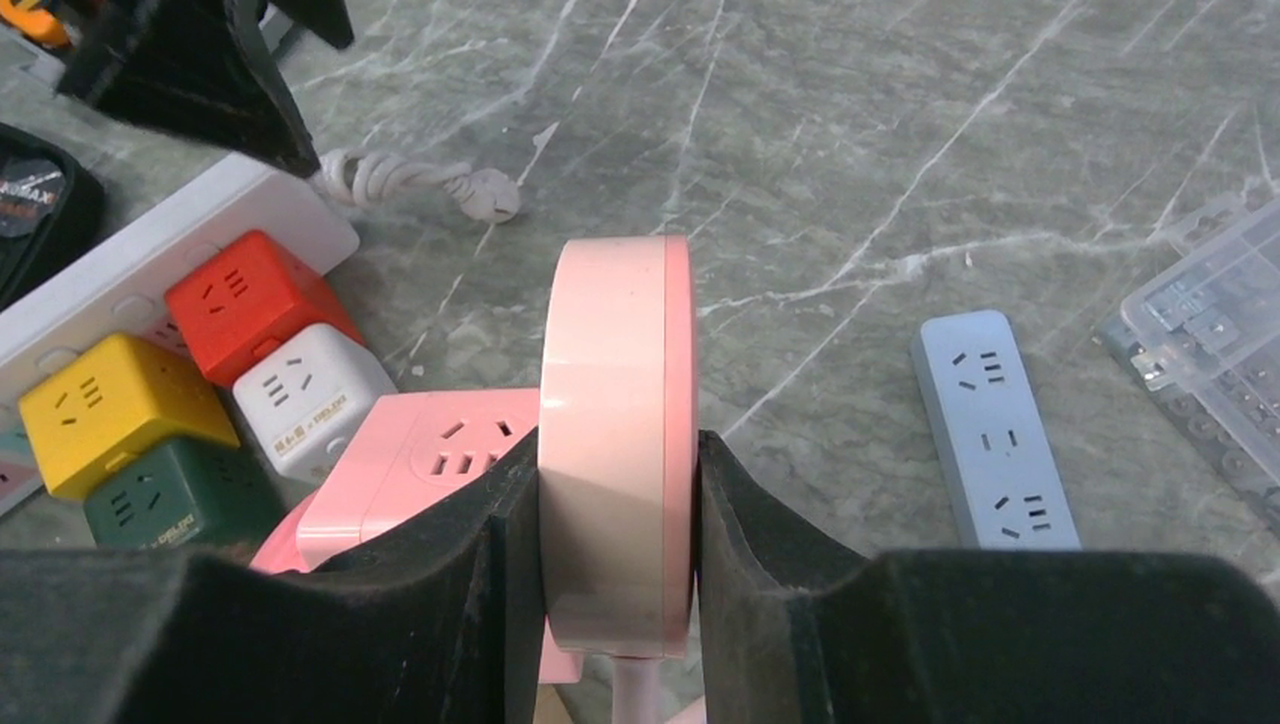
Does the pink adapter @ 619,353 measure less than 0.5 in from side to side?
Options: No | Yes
No
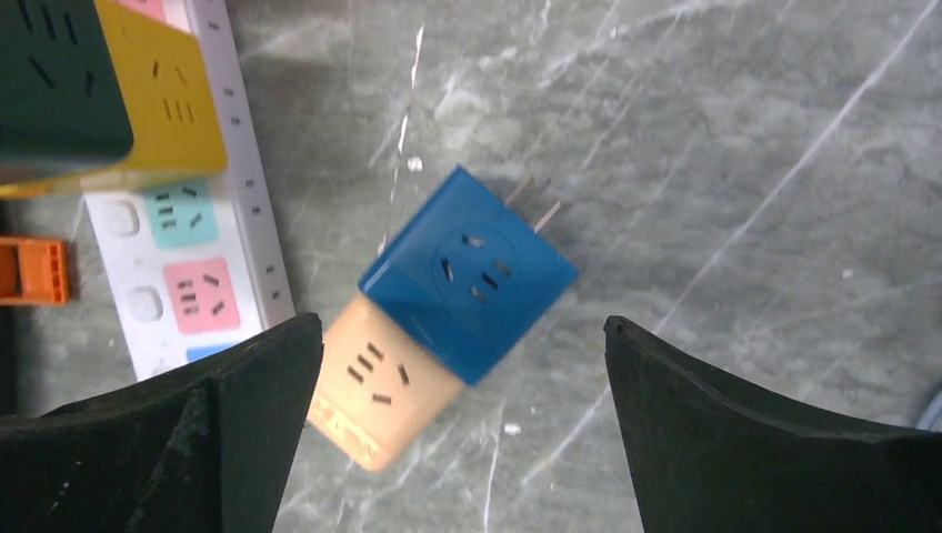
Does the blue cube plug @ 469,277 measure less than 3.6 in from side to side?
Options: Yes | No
Yes
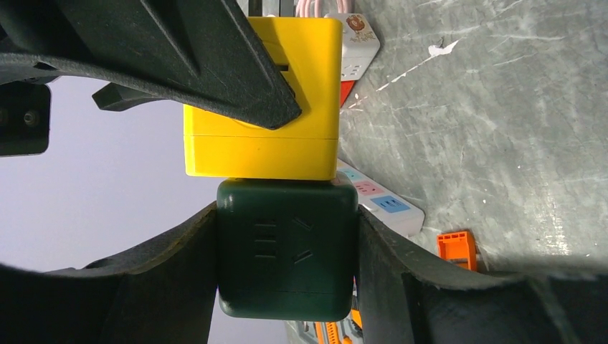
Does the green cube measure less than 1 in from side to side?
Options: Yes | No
No
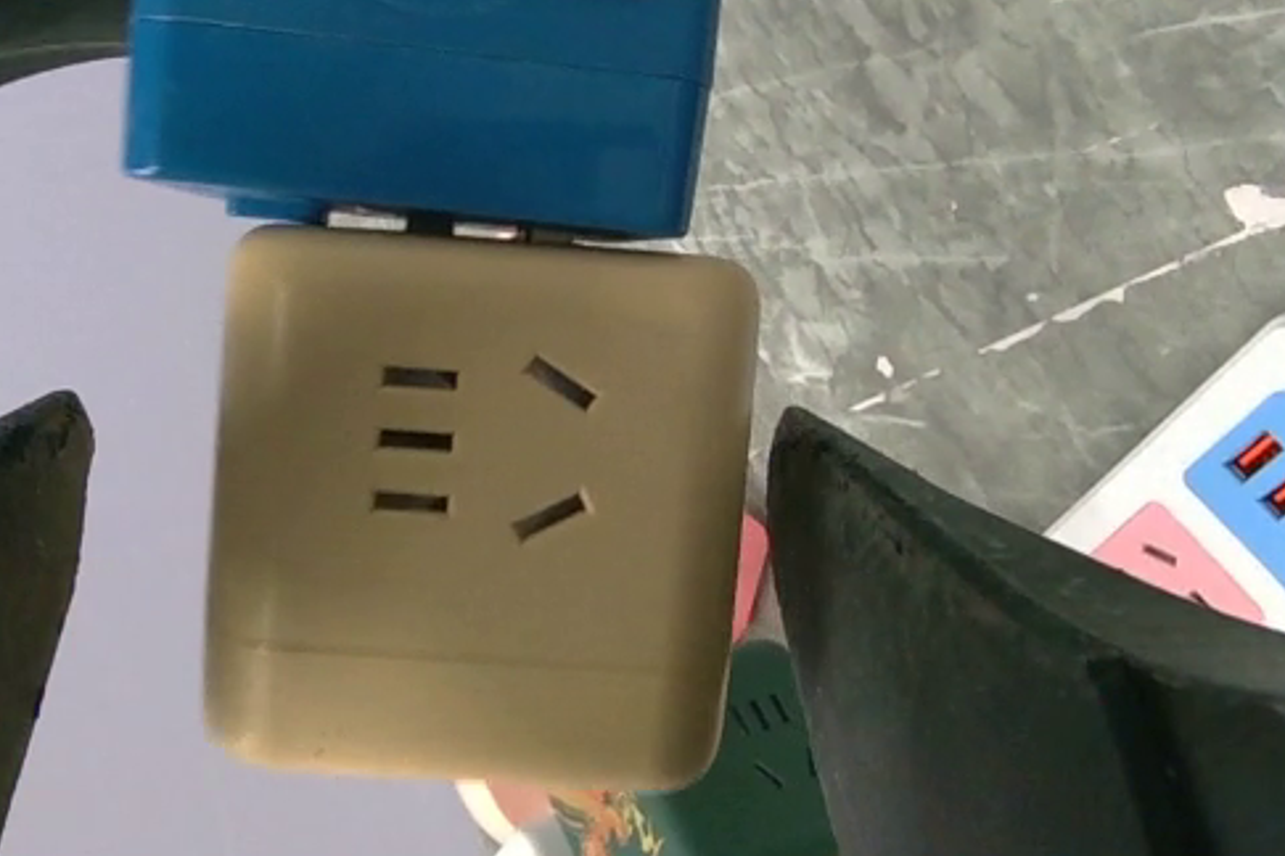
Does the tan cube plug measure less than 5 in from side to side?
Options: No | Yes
Yes
